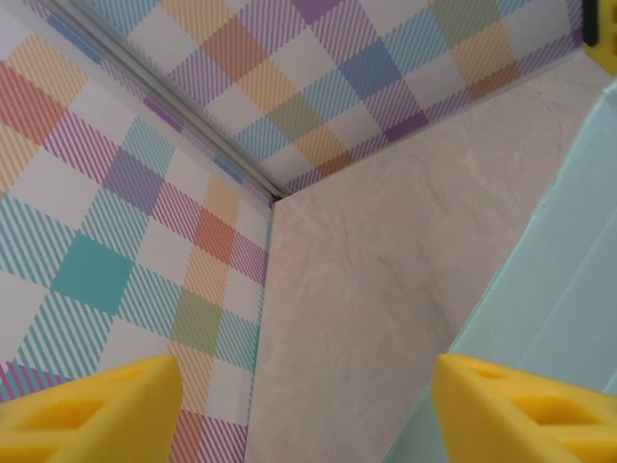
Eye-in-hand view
the spot at pixel (x=515, y=96) minus the spot at pixel (x=512, y=377) depth = 0.530 metres
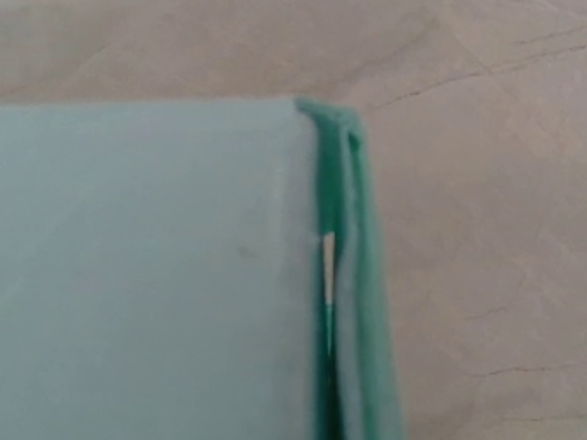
the spot at pixel (x=396, y=132) minus the spot at pixel (x=586, y=306) depth = 0.029 metres
